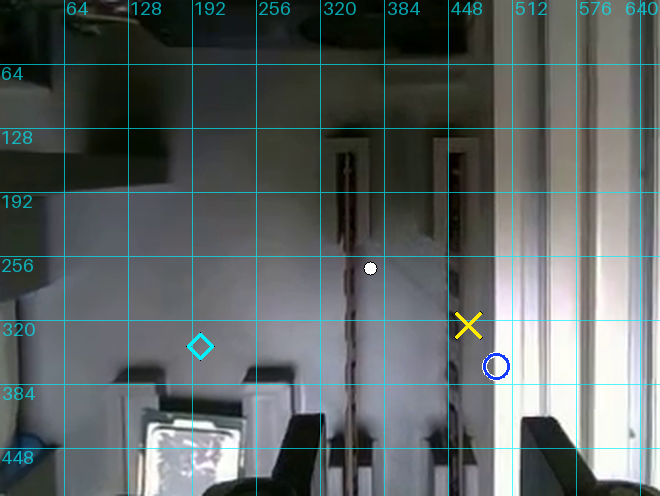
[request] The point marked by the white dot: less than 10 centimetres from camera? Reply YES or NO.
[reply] NO
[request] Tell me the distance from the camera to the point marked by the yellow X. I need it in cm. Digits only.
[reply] 27.1
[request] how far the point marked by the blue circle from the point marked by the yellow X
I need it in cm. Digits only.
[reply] 2.0
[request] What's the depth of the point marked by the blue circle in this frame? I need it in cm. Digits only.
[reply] 27.5
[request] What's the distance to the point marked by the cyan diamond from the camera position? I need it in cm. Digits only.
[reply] 27.3
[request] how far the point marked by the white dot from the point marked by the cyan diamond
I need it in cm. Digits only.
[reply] 6.7
